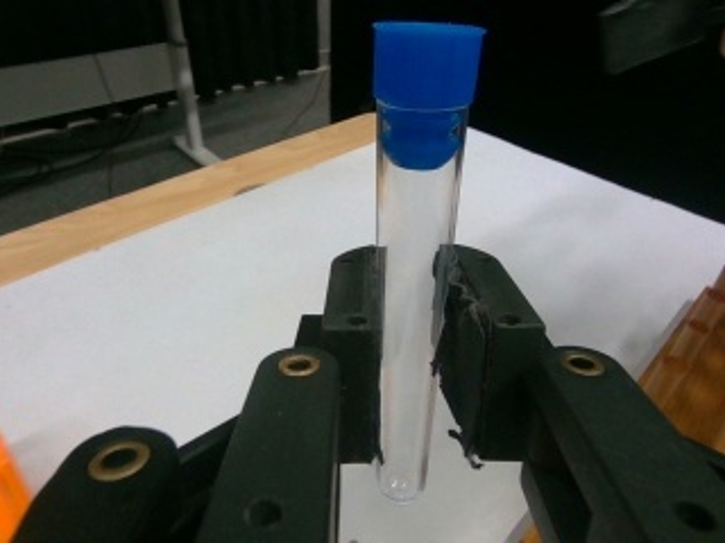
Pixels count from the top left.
[request] I'd like to know the distance between the spot at pixel (291, 397) and the blue cap at (424, 69). Report lengths in m. Answer in a sentence.
[reply] The actual distance between the spot at pixel (291, 397) and the blue cap at (424, 69) is close to 0.045 m.
[request] Now find how far the spot at pixel (522, 130) is from the spot at pixel (146, 141). Report lengths in m. Answer in a sentence.
[reply] A straight line from the spot at pixel (146, 141) to the spot at pixel (522, 130) would be 1.463 m long.
[request] Calculate the distance from the spot at pixel (75, 26) to the spot at pixel (544, 238). Report lengths in m. Answer in a sentence.
[reply] The spot at pixel (544, 238) lies at a distance from the spot at pixel (75, 26) of about 1.839 m.
[request] How far does the blue cap at (424, 69) lie from the point of view of this shot? Report lengths in m. Answer in a sentence.
[reply] Along the camera's viewing axis, the blue cap at (424, 69) is 0.059 m out.
[request] What depth does the camera see the spot at pixel (291, 397) at? Report lengths in m. Answer in a sentence.
[reply] The estimated depth of the spot at pixel (291, 397) from the camera is 0.065 m.
[request] In three-dimensional space, how far apart are the spot at pixel (91, 82) and the spot at pixel (429, 496)? Report lengths in m. Answer in a sentence.
[reply] A straight line from the spot at pixel (91, 82) to the spot at pixel (429, 496) would be 1.669 m long.
[request] I'd like the distance from the camera to the spot at pixel (429, 496). Report lengths in m. Answer in a sentence.
[reply] From the viewpoint of this photo, the spot at pixel (429, 496) is 0.223 m away.
[request] What depth does the camera see the spot at pixel (522, 130) at? Report lengths in m. Answer in a sentence.
[reply] As far as I can tell, the spot at pixel (522, 130) is 1.012 m from the camera.
